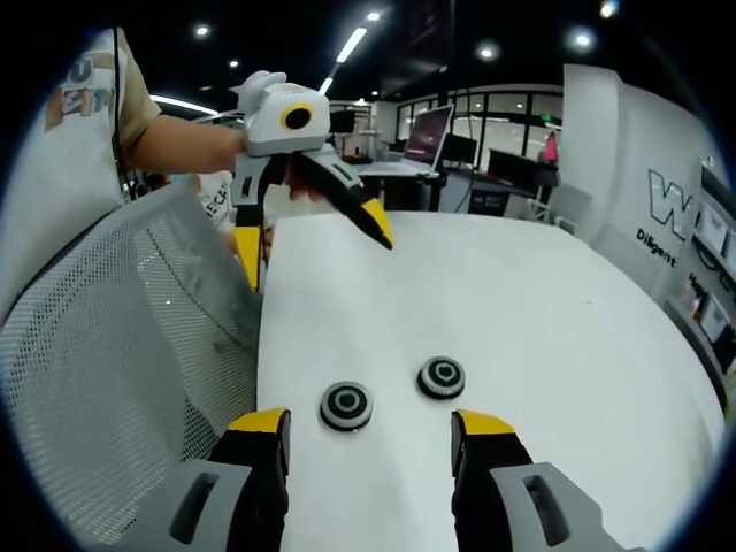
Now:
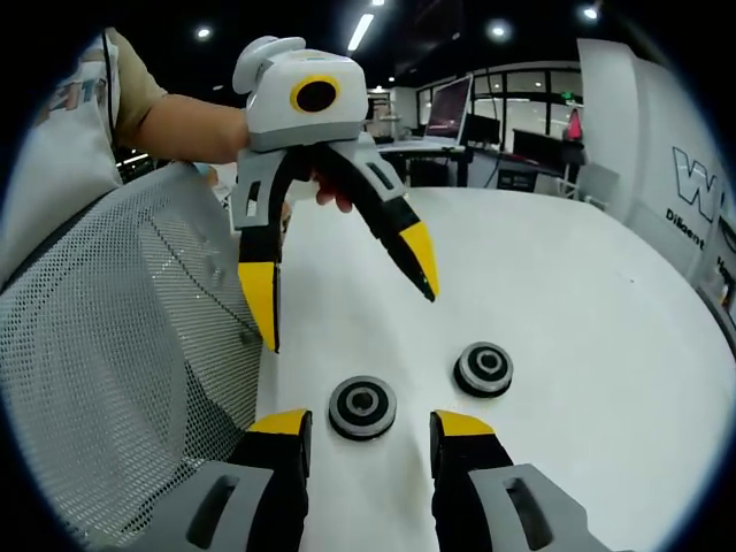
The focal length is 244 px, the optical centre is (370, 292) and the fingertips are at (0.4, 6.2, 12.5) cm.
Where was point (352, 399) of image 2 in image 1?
[339, 398]
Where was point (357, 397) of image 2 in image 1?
[343, 397]
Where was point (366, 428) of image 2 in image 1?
[350, 421]
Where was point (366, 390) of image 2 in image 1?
[350, 392]
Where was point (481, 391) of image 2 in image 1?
[439, 394]
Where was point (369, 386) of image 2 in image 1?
[352, 389]
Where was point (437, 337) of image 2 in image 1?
[404, 350]
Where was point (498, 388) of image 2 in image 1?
[453, 392]
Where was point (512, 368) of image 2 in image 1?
[464, 377]
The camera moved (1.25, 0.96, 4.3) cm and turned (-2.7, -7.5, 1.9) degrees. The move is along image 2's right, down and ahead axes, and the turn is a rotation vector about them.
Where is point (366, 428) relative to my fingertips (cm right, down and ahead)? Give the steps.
Same point in image 1: (350, 421)
Lens distortion: noticeable, but triangulation still works here
Without the rotation = (350, 421) rotated by (2.7, 7.5, -1.9) degrees = (386, 407)
Disparity in y = 407 − 428 = -21 px
Pixels from centre = 407 − 292 = 115 px
Depth = (focal length × move down − pixels from centre × move ahead) / disparity = (244 × 0.96 − 115 × 4.3) / (-21) = (234.24 − 494.5) / (-21) = -260.26 / (-21) = 12.4 cm
Right of the camera ≈ -0.2 cm
Down from the camera ≈ 7.8 cm
Offset = (right, down, depth) − fingertips = (-0.2, 7.8, 12.4) − (0.4, 6.2, 12.5) = (-0.6, 1.6, -0.1) cm
Would closing now pinch that exact spot? maybe
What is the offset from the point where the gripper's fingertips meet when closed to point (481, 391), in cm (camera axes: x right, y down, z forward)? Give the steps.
Same point in image 1: (439, 394)
Lens distortion: too large to triangulate
Depth by eye ≈ 14.3 cm
Right of the camera ≈ 7.5 cm
Down from the camera ≈ 6.7 cm
Offset = (right, down, depth) − fingertips = (7.5, 6.7, 14.3) − (0.4, 6.2, 12.5) = (7.1, 0.5, 1.8) cm
Would closing now pinch that exact spot? no
